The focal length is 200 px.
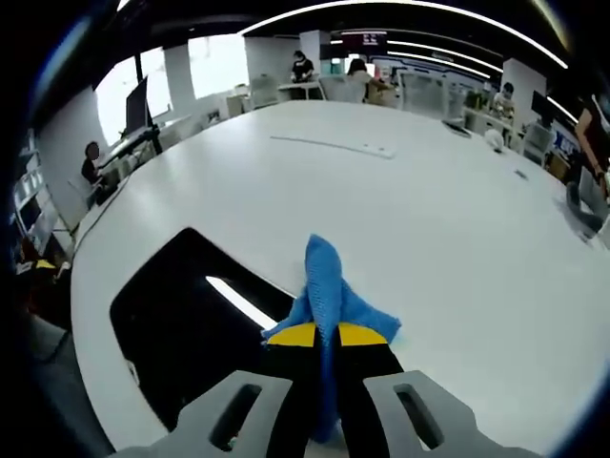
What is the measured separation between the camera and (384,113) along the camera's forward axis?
25.52 inches

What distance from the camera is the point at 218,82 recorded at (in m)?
3.54

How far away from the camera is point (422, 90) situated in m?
1.10

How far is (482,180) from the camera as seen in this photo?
28.1 centimetres

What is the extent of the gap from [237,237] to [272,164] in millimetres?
171

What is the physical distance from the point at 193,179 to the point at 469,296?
44.1cm

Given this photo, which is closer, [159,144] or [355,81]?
[159,144]

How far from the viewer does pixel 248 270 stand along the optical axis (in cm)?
16.5

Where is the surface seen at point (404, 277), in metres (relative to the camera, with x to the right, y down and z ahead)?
(0.075, 0.037, 0.159)

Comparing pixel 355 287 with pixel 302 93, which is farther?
pixel 302 93

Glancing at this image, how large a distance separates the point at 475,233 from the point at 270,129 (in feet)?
1.77

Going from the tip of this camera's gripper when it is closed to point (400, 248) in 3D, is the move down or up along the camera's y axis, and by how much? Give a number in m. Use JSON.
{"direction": "up", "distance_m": 0.041}

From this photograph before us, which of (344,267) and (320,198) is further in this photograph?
(320,198)

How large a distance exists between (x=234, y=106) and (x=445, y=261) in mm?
4612

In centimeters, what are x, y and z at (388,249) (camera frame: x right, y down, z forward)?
(6.7, 1.5, 18.2)

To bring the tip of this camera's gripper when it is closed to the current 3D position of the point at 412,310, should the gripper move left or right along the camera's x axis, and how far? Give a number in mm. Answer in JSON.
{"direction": "right", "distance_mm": 62}

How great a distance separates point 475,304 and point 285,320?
0.525ft

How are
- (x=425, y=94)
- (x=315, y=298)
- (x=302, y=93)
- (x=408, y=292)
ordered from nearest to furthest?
(x=315, y=298) → (x=408, y=292) → (x=425, y=94) → (x=302, y=93)

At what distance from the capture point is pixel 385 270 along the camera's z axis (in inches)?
6.51

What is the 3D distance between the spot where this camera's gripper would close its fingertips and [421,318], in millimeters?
70

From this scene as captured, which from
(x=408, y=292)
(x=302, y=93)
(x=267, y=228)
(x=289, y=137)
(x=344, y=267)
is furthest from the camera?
(x=302, y=93)

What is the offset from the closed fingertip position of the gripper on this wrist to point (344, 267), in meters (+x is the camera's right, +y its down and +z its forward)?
(0.012, -0.027, 0.043)

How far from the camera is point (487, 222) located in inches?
7.87

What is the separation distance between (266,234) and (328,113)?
613mm

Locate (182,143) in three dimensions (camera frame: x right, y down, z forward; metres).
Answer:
(-0.505, -0.339, 0.576)

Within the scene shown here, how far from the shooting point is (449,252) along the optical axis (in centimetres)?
17.3

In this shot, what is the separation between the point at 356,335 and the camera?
89mm
